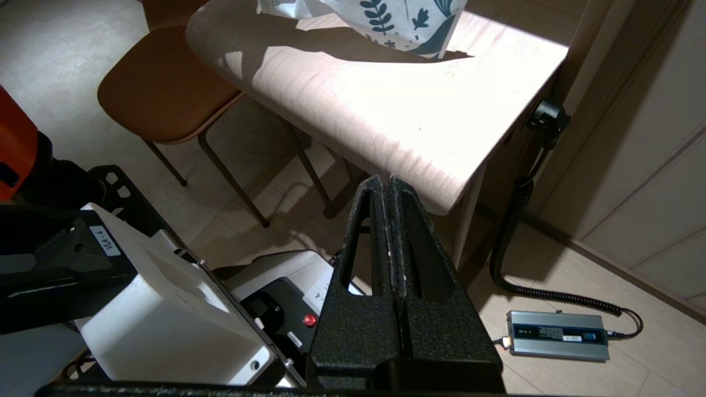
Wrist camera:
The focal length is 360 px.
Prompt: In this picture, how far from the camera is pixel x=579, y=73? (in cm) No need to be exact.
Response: 37 cm

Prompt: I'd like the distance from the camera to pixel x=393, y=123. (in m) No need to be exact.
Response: 0.37 m

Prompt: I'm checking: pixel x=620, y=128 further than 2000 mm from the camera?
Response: nope

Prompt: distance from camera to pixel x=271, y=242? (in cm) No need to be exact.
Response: 124 cm

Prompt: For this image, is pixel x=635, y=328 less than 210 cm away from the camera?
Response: yep

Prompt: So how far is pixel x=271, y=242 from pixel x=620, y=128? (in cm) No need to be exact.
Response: 102 cm

